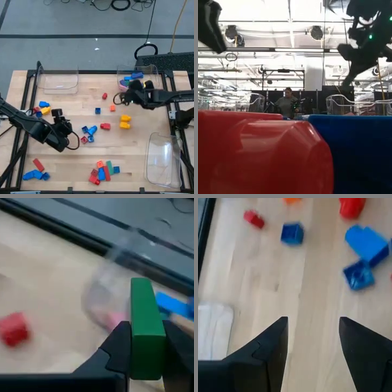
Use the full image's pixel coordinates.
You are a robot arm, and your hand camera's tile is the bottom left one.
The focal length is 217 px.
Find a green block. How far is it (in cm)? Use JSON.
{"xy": [144, 315], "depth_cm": 10.2}
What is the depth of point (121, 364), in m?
0.064
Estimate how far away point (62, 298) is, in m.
0.306
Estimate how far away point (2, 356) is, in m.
0.248
